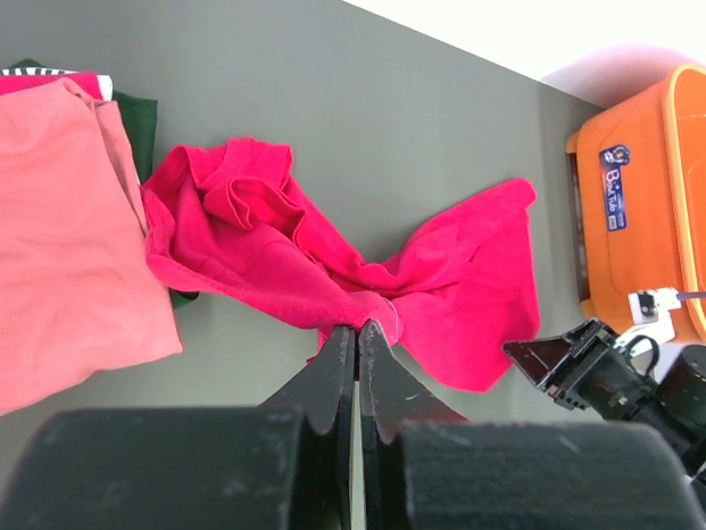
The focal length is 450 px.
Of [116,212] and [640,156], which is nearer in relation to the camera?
[116,212]

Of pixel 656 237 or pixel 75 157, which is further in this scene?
pixel 656 237

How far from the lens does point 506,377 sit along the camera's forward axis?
58.7 centimetres

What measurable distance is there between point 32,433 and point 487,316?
18.94 inches

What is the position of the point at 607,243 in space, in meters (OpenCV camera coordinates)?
(0.364, -0.030, 0.629)

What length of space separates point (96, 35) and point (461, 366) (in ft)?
1.672

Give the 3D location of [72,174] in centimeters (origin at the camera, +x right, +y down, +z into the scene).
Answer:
(-18.9, -6.1, 29.7)

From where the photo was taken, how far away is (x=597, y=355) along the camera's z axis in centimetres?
45.6

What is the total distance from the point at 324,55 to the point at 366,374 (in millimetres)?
499

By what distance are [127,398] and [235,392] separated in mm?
93

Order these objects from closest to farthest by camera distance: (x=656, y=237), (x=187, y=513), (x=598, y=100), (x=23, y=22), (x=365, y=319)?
(x=187, y=513) < (x=365, y=319) < (x=23, y=22) < (x=656, y=237) < (x=598, y=100)

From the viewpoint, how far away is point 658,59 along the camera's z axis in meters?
0.635

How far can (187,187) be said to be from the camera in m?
0.377

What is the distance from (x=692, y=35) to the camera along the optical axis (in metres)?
0.586

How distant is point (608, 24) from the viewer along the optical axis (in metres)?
0.568

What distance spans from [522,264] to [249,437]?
0.611m

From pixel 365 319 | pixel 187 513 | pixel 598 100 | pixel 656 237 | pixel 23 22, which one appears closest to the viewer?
pixel 187 513

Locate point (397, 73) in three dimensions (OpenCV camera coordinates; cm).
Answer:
(5.6, -24.3, 56.2)

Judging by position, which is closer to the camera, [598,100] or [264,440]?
[264,440]

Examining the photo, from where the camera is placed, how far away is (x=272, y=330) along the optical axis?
0.446 m

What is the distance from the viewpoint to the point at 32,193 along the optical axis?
0.284 meters

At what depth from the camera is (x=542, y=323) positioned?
2.077 ft

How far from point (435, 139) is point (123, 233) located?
0.405m
